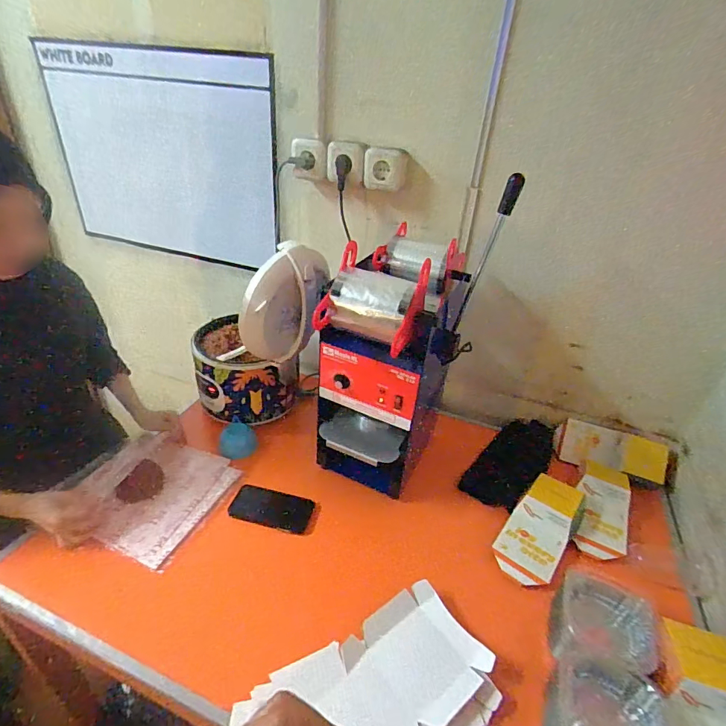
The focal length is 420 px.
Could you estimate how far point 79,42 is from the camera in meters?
1.058

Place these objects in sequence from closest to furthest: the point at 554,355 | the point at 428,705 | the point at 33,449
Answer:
the point at 428,705
the point at 33,449
the point at 554,355

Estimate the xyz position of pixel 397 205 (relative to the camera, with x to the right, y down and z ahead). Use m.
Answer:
(0.077, -0.351, 0.943)

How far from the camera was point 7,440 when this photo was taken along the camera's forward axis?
798 millimetres

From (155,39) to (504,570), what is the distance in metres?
1.384

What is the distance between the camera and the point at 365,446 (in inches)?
35.03

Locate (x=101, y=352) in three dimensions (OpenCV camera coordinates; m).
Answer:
(-0.582, -0.024, 0.942)

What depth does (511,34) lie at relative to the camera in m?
0.759

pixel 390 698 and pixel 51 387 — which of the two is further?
pixel 51 387

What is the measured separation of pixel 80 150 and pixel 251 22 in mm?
655

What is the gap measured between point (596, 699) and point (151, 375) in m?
1.477

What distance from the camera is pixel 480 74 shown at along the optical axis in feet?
2.613

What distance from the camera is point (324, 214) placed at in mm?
992

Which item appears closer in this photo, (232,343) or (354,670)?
(354,670)

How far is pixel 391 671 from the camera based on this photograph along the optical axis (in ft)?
2.019

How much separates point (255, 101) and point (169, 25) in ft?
0.855

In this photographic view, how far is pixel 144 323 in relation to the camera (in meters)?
1.443

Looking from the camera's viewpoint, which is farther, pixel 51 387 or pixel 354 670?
pixel 51 387

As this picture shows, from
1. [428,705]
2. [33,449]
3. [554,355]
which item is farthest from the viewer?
[554,355]

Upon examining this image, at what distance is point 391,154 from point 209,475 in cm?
78.2

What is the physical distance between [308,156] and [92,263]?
896 mm

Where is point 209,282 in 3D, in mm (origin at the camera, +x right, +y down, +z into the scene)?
(-460, -243, 1270)

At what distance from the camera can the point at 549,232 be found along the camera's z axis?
2.768 ft
